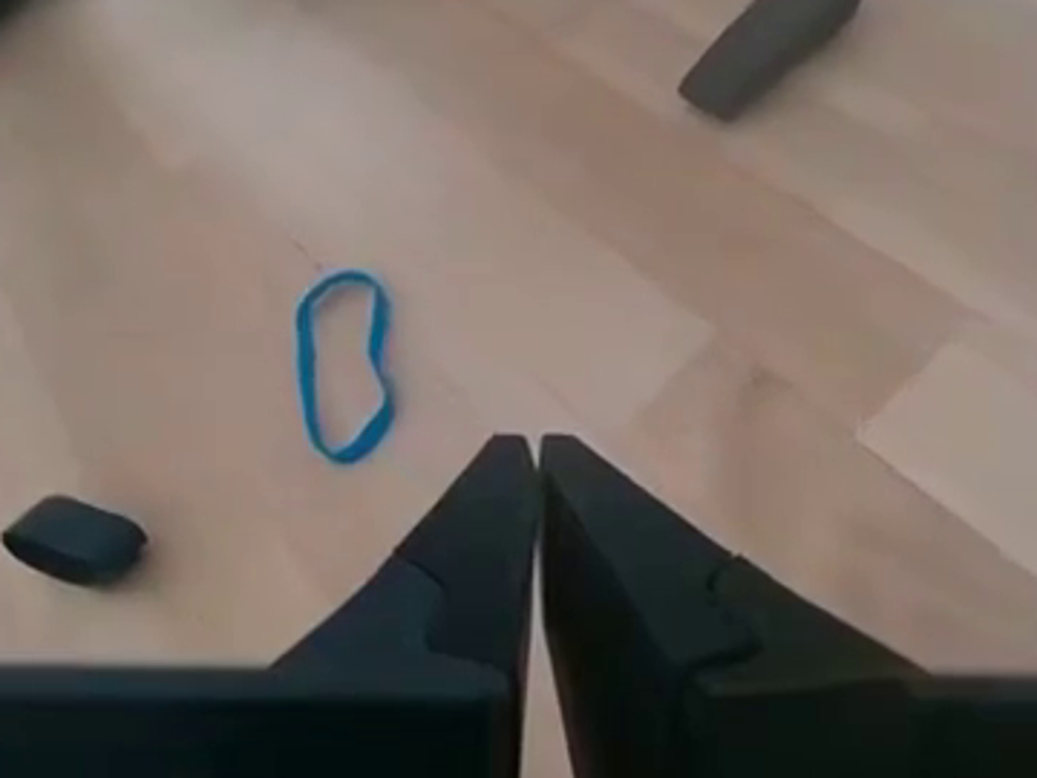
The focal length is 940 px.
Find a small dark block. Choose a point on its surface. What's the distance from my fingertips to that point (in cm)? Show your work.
Where the fingertips would meet: at (533, 499), depth ≈ 10.9 cm
Small dark block: at (796, 15), depth ≈ 29.5 cm
Forward = object depth - fingertip depth = 29.5 - 10.9 = 18.6 cm
Right of the fingertips ≈ 10.2 cm
Down from the fingertips ≈ -12.1 cm
Distance = √(forward² + right² + down²) = √(18.6² + 10.2² + (-12.1)²) = 24.4 cm
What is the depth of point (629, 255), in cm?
29.8
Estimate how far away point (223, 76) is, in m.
0.436
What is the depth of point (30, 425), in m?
0.373
